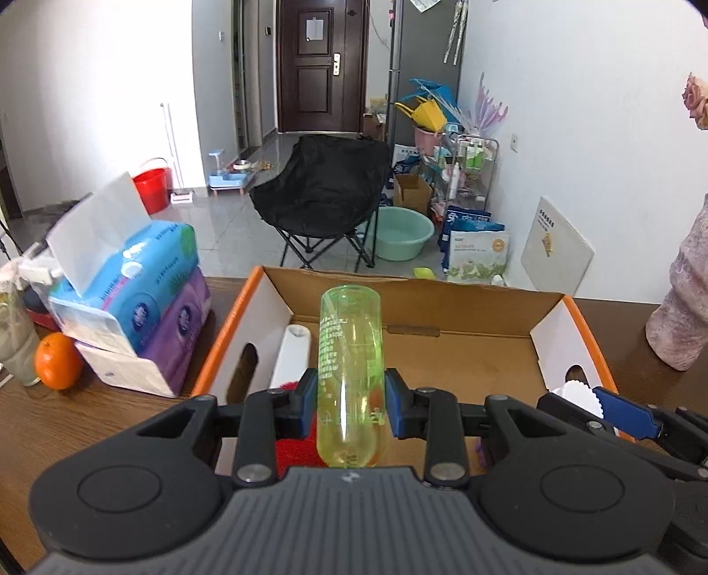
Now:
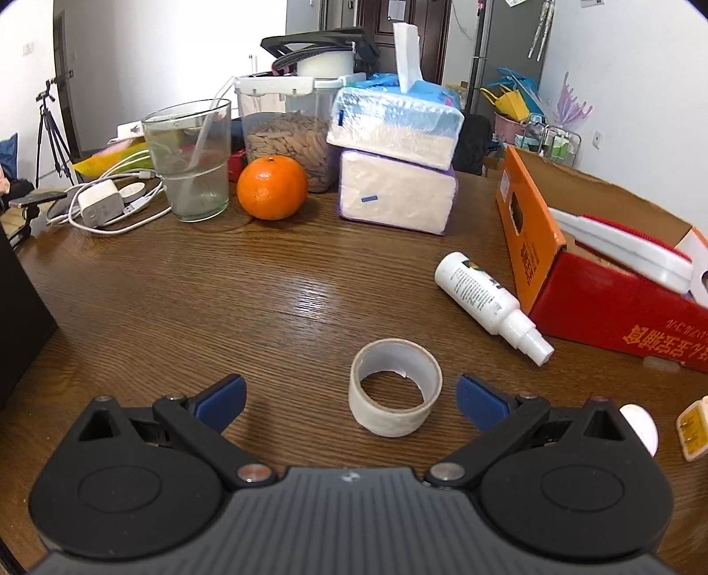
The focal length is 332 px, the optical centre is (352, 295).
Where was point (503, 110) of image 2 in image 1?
[420, 122]
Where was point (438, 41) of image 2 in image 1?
[358, 57]
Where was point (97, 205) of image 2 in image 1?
out of view
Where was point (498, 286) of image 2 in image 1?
hidden
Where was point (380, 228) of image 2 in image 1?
[129, 392]
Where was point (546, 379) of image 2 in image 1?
hidden
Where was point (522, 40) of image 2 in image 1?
[436, 45]
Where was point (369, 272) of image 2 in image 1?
hidden
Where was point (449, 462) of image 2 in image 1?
on the gripper
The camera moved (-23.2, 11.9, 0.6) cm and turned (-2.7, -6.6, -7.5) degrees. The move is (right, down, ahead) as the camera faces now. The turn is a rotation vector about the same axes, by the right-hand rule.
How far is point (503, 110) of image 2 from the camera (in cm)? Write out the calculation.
In image 1: (420, 122)
Lens distortion: too large to triangulate
Depth by eye ≈ 203.9 cm
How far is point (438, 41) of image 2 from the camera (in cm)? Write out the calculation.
In image 1: (358, 57)
Lens distortion: too large to triangulate
Depth by eye ≈ 324.2 cm
